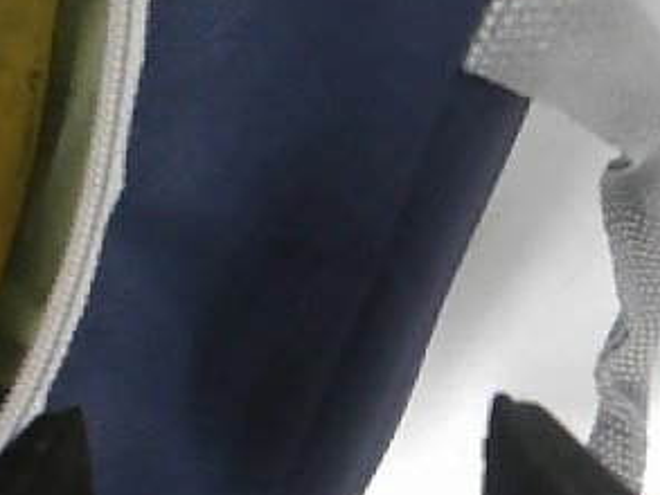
(1) Range to pixel (550, 133)? (Unit: centimeters)
Solution: 30.5 centimeters
(2) How far off is pixel (16, 21) from pixel (550, 133)? (Unit: centimeters)
Solution: 14.4 centimeters
(3) Which is closer to the camera if you compare pixel (462, 295) and pixel (16, 21)?
Solution: pixel (16, 21)
(4) What's the depth to pixel (528, 259)? (Unit: centimeters)
Solution: 30.7 centimeters
(5) Estimate, in the real 3D scene, the distance from pixel (528, 259) to pixel (485, 329). (Unit: centimeters)
Solution: 2.3 centimeters
(6) camera to pixel (489, 262) distance pls
(Unit: centimeters)
Solution: 31.0 centimeters
(7) Given 72 centimeters, is pixel (622, 354) nearer the camera than that? Answer yes or no.
Solution: yes
